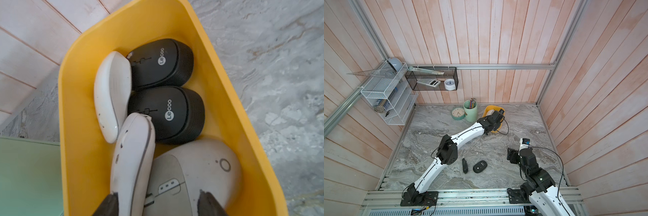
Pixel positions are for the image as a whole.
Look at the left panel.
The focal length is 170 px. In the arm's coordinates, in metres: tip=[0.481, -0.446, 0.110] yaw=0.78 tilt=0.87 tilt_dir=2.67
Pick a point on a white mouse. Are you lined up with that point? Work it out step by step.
White mouse: pixel (133, 171)
Going straight down, the gripper lands at: (177, 190)
Offset right in the picture ≈ -0.027 m
Offset up in the picture ≈ 0.014 m
Picture right, in the arm's axes = (cos(yaw), sin(yaw)) = (cos(0.78), sin(0.78)) = (0.711, 0.703)
Picture up, in the arm's axes = (-sin(yaw), cos(yaw)) = (-0.703, 0.711)
Move = offset right × picture right + offset up × picture up = -0.027 × (0.711, 0.703) + 0.014 × (-0.703, 0.711) = (-0.029, -0.009) m
Target = tip + move = (0.481, -0.446) + (-0.029, -0.009) = (0.452, -0.455) m
Distance to move = √((-0.029)² + (-0.009)²) = 0.030 m
Lined up (within 0.02 m)? 0.030 ≥ 0.02, so no
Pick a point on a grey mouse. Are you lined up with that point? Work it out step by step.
Grey mouse: pixel (203, 174)
Going straight down, the gripper lands at: (177, 190)
Offset right in the picture ≈ 0.020 m
Offset up in the picture ≈ 0.011 m
Picture right, in the arm's axes = (cos(yaw), sin(yaw)) = (cos(0.78), sin(0.78)) = (0.711, 0.703)
Picture up, in the arm's axes = (-sin(yaw), cos(yaw)) = (-0.703, 0.711)
Move = offset right × picture right + offset up × picture up = 0.020 × (0.711, 0.703) + 0.011 × (-0.703, 0.711) = (0.006, 0.022) m
Target = tip + move = (0.481, -0.446) + (0.006, 0.022) = (0.487, -0.424) m
Distance to move = √(0.006² + 0.022²) = 0.023 m
Lined up (within 0.02 m)? 0.023 ≥ 0.02, so no
